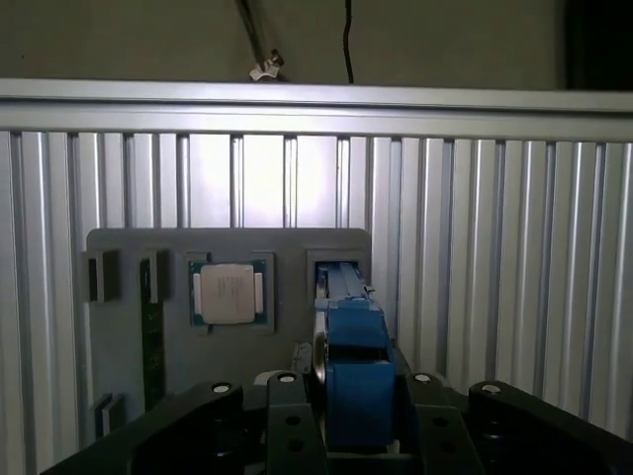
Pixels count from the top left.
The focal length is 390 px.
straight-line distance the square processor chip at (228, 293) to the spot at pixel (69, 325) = 5.1 inches.
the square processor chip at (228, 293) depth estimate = 10.8 inches.
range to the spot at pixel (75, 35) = 41.1 inches.
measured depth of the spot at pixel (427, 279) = 11.8 inches.
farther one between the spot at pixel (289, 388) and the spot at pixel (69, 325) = The spot at pixel (69, 325).
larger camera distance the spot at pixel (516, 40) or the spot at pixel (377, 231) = The spot at pixel (516, 40).
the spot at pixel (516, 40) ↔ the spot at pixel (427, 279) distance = 42.8 inches.
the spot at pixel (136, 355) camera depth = 11.3 inches.
